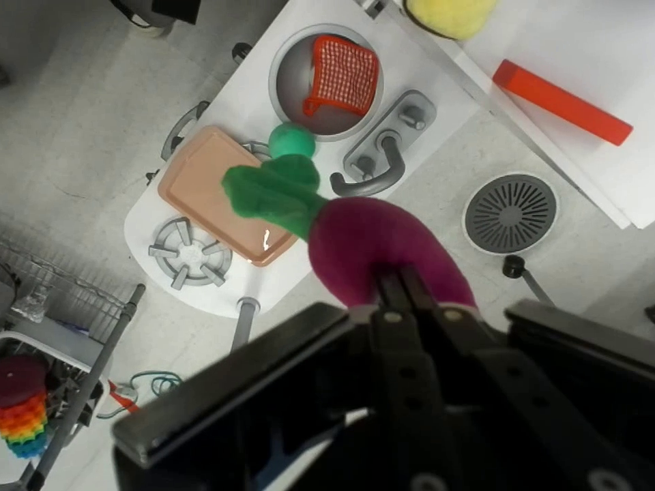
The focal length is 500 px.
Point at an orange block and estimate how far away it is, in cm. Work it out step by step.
Pixel: (515, 79)
Endpoints: (497, 70), (625, 138)
Apparent size = sqrt((625 - 497)^2 + (138 - 70)^2) = 145 px
Actual size ≈ 9.4 cm
Distance from the camera = focal length * actual size / apparent size = 500 * 9.4 / 145 = 32.4 cm
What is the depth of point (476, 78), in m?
0.340
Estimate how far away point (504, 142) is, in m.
1.172
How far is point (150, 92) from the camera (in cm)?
117.7
